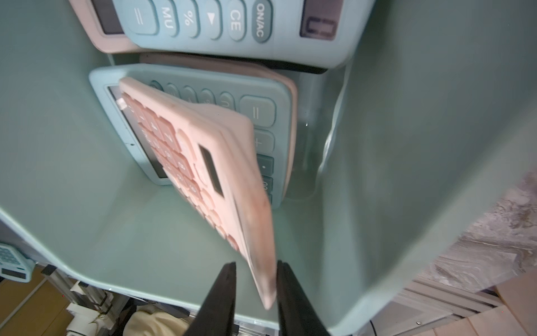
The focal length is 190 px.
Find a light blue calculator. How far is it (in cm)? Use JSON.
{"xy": [303, 32], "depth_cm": 9.0}
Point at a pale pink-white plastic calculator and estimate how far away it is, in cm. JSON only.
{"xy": [200, 137], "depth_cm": 8.1}
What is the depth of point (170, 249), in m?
0.160
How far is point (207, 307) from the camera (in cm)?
6.4
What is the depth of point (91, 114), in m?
0.139
